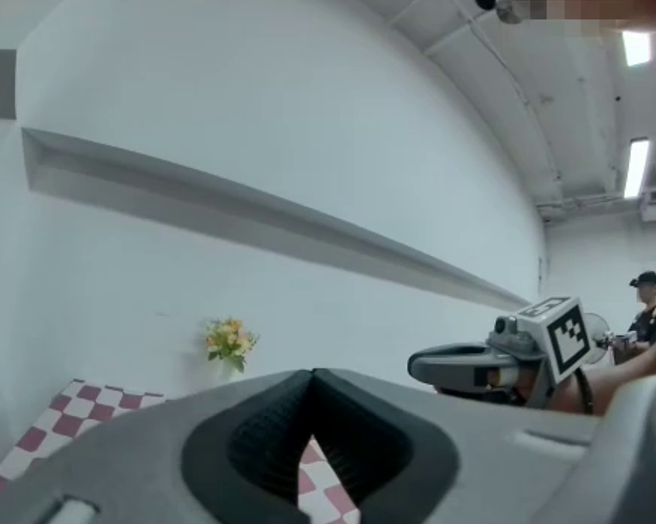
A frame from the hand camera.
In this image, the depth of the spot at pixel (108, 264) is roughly 0.531m.
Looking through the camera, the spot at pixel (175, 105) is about 0.511m away.
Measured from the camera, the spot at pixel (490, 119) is 1.860m away.
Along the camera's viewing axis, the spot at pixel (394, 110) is 1.040m out.
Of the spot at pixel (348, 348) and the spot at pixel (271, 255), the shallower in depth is the spot at pixel (271, 255).
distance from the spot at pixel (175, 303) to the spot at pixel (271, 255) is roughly 0.378m
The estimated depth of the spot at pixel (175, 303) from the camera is 0.644m.
